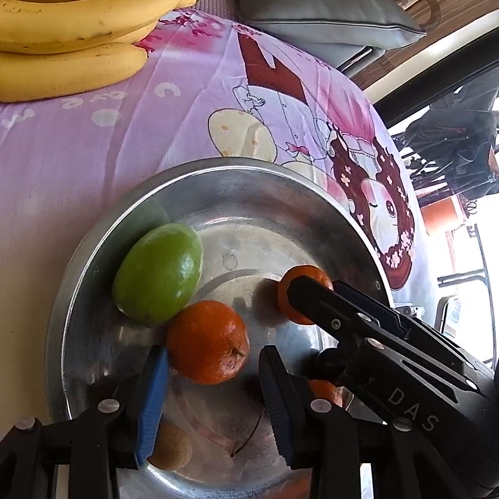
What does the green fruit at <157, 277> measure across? 0.035 metres
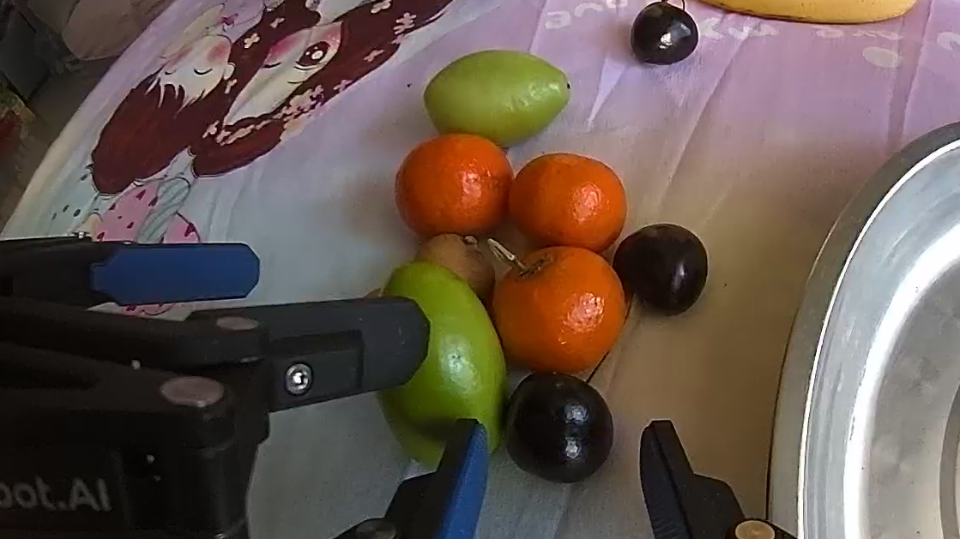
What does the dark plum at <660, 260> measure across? 0.027 metres
